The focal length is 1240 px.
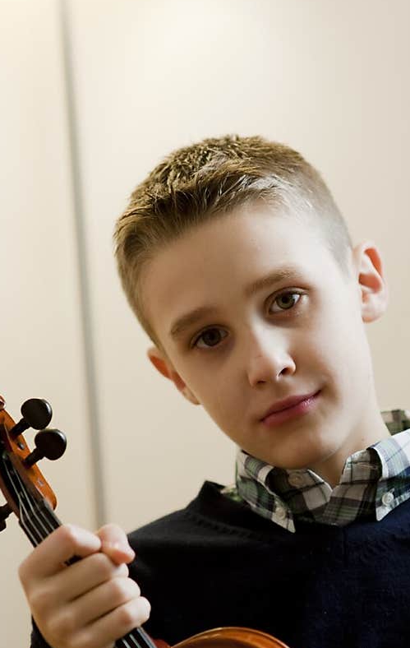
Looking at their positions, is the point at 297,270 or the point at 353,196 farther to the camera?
the point at 353,196

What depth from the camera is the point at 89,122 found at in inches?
79.5

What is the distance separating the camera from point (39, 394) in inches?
80.3

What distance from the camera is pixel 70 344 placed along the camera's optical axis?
2.08m

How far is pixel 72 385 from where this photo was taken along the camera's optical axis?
2065mm

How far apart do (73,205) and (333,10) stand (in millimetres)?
513

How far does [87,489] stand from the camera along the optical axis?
2.03 metres

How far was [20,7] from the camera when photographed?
209 centimetres

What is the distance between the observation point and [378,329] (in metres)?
1.63

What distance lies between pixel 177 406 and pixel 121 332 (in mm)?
162

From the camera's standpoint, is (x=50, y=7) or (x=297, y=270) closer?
(x=297, y=270)

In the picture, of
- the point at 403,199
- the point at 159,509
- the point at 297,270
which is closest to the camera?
the point at 297,270

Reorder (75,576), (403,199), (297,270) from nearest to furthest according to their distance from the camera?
(75,576) → (297,270) → (403,199)

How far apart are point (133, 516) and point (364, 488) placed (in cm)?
99

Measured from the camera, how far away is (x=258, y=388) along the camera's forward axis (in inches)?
37.3

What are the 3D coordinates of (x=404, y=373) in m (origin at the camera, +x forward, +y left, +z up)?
(1.61, -0.26, -0.06)

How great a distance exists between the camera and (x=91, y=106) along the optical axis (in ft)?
6.62

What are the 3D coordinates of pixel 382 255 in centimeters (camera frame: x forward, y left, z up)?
(163, -23, 9)

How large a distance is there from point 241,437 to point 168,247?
165 millimetres

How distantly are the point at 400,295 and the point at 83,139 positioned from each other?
0.66m

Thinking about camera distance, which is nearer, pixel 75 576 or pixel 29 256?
pixel 75 576

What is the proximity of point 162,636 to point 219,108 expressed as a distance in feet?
3.29

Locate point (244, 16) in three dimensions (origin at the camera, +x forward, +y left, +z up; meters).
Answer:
(1.82, -0.06, 0.44)
